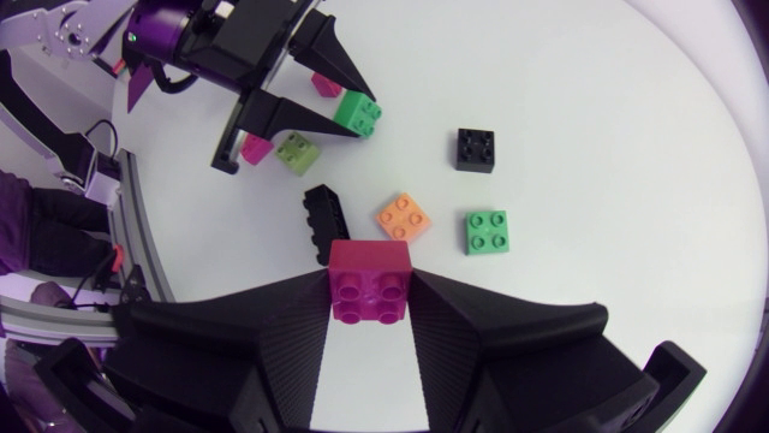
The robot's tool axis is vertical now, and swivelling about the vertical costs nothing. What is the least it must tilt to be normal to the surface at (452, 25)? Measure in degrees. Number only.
0
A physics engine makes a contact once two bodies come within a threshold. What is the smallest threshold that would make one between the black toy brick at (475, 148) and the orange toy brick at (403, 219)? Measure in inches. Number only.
1.9
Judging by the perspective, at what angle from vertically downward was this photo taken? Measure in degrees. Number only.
17
